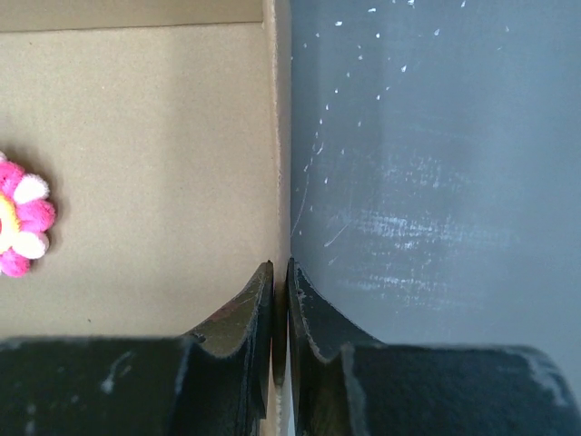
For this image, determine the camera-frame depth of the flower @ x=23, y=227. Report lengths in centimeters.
Roughly 17.6 centimeters.

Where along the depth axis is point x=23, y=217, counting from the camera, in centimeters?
About 17.5 centimeters.

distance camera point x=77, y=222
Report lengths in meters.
Its depth is about 0.185 meters.

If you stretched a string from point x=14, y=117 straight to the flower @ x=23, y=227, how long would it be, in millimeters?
It's about 57 millimeters.

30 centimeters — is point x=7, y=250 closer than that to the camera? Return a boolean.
true

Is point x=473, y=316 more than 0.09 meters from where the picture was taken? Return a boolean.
true

